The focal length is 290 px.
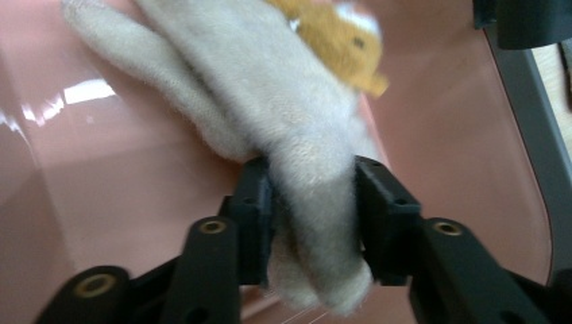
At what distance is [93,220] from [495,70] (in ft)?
0.616

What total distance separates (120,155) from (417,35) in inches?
6.25

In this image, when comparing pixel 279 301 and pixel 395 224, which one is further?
pixel 279 301

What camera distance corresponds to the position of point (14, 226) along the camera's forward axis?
118 millimetres

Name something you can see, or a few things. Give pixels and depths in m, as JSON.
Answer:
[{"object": "cream glove", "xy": [297, 127], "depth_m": 0.089}]

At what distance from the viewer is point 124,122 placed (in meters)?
0.138

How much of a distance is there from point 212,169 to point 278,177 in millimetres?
73

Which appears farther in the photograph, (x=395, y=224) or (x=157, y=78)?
(x=157, y=78)

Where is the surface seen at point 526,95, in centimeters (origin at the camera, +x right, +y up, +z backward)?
(9.9, 2.7, -11.9)

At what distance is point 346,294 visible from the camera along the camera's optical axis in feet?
0.294

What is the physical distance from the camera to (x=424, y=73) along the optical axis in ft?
0.504

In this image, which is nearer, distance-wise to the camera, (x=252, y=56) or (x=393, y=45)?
(x=252, y=56)

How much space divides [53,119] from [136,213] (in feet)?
0.178

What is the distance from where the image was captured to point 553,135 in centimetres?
11.6

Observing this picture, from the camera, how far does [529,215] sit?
0.424 feet

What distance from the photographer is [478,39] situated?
0.128 m

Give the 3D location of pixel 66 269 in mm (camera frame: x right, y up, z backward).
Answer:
(-93, -45, -123)

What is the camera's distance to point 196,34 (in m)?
0.095
